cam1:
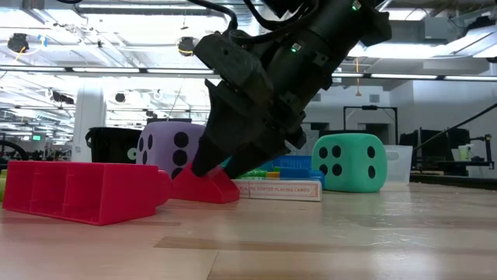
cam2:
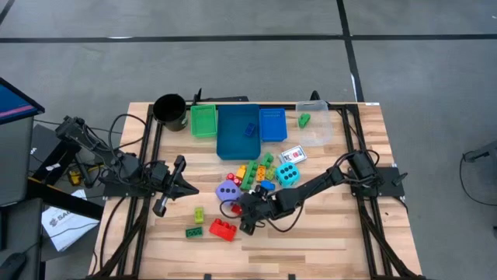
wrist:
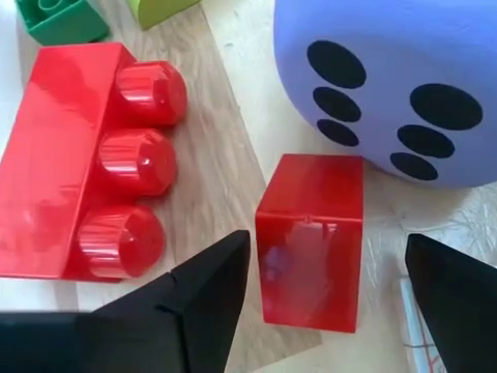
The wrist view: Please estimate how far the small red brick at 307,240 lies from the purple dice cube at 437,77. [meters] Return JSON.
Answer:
{"value_m": 0.054}
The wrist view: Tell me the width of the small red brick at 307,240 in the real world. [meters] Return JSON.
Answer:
{"value_m": 0.031}
